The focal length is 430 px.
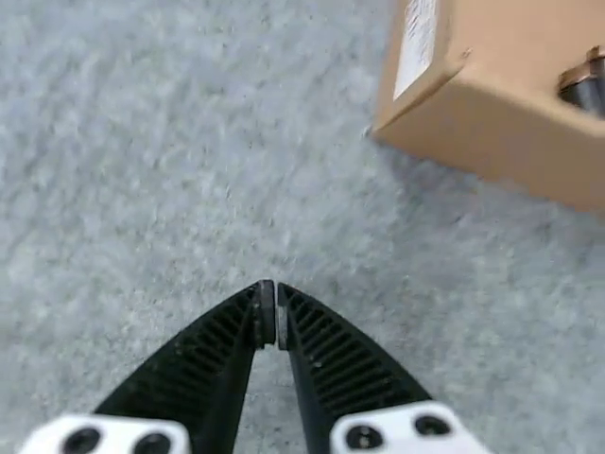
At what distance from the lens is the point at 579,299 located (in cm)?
19.8

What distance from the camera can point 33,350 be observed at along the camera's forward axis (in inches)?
5.85

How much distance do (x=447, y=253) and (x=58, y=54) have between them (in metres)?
0.180

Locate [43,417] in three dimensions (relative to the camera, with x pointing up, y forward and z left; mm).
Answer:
(-67, 146, 84)

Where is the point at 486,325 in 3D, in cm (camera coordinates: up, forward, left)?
(-4.6, 18.6, -8.5)

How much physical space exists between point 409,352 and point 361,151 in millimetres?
86

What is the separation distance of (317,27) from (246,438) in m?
0.171

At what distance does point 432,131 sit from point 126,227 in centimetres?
12.3

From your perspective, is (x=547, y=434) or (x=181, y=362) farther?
(x=547, y=434)

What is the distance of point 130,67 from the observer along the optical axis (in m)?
0.174

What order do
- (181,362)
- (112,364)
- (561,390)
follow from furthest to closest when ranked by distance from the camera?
1. (561,390)
2. (112,364)
3. (181,362)

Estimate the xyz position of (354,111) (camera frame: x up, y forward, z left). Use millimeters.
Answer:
(48, 188, -28)

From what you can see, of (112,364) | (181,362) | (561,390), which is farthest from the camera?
(561,390)

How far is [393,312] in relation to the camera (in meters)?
0.179

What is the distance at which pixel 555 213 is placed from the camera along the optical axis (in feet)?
0.669

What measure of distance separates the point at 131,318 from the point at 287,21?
13.8cm

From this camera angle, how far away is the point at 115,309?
0.515ft

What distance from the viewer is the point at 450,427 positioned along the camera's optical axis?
0.250ft

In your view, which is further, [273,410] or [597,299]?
[597,299]

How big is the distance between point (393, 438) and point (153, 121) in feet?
0.469

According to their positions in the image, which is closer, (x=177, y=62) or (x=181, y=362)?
(x=181, y=362)

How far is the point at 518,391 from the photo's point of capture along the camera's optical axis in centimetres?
18.4

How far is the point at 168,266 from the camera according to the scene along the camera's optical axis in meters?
0.163
